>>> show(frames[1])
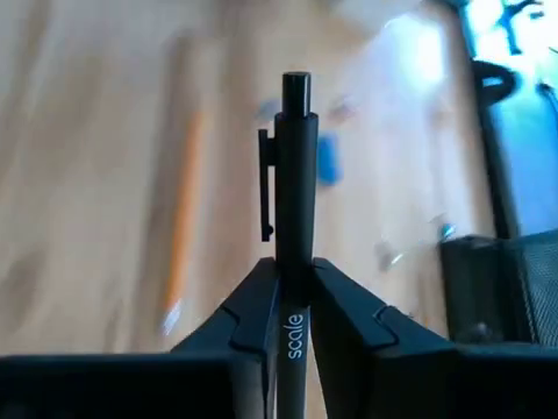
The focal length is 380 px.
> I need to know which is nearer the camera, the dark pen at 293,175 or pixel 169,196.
Of the two, the dark pen at 293,175 and pixel 169,196, the one nearest the camera is the dark pen at 293,175.
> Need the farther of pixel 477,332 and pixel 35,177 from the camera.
Of pixel 477,332 and pixel 35,177, the camera is farther from pixel 477,332.
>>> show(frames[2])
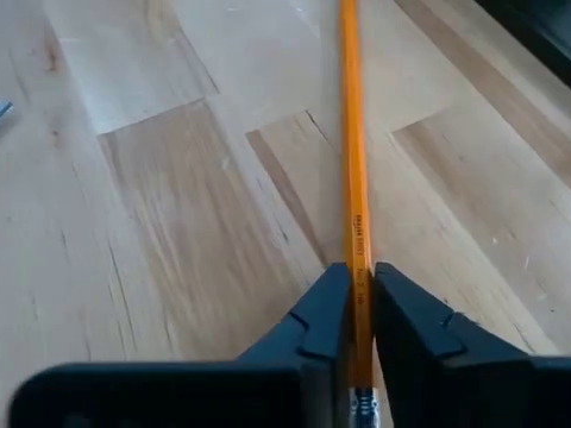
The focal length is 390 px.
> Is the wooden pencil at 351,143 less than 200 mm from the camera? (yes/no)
yes
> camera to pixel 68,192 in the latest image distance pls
The distance from the camera to pixel 68,192 in the latest image comes out to 117 mm.
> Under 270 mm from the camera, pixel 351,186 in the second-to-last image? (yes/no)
no
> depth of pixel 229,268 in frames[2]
The camera is separated from pixel 229,268 in frames[2] by 107 mm.
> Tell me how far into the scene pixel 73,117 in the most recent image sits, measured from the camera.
In camera coordinates, pixel 73,117 in the most recent image has a depth of 129 mm.
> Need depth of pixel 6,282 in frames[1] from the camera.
From the lens, pixel 6,282 in frames[1] is about 210 mm away.
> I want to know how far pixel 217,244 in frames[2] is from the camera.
The distance between the lens and pixel 217,244 in frames[2] is 110 mm.
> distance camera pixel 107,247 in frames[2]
The estimated depth of pixel 107,247 in frames[2] from the camera is 110 mm.
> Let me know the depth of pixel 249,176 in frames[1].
By my estimate, pixel 249,176 in frames[1] is 316 mm from the camera.
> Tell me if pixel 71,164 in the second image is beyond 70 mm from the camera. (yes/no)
yes
